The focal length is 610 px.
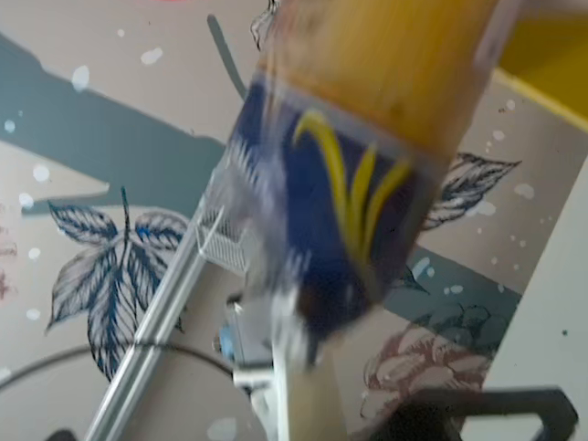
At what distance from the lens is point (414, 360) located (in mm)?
798

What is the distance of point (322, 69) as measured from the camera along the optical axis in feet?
0.289

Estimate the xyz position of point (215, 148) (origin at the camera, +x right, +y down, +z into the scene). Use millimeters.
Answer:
(-86, -81, 699)

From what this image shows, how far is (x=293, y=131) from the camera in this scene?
9.0cm

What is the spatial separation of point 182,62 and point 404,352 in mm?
427

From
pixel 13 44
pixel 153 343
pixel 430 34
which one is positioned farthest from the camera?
pixel 153 343

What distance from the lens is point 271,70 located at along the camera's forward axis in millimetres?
101

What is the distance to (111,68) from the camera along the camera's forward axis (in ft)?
2.165

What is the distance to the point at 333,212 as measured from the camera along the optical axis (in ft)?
0.285

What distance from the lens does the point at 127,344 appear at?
2.386 feet

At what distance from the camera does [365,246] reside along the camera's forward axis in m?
0.088

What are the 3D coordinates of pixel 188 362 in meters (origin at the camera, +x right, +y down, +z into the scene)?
(-0.117, 0.144, 0.750)

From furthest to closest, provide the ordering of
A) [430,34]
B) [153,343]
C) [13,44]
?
1. [153,343]
2. [13,44]
3. [430,34]

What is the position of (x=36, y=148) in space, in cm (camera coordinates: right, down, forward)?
(-27.0, -7.7, 67.0)

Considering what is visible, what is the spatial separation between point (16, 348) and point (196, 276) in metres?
0.205

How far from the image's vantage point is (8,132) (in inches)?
26.08

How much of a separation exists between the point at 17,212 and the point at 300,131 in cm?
66.3

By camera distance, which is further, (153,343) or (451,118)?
(153,343)

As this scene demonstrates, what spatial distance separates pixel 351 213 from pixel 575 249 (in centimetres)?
64.7

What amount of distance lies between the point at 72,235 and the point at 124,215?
0.187ft

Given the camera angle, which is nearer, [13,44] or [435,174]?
[435,174]

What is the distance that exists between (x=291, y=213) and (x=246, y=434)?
73.2 centimetres
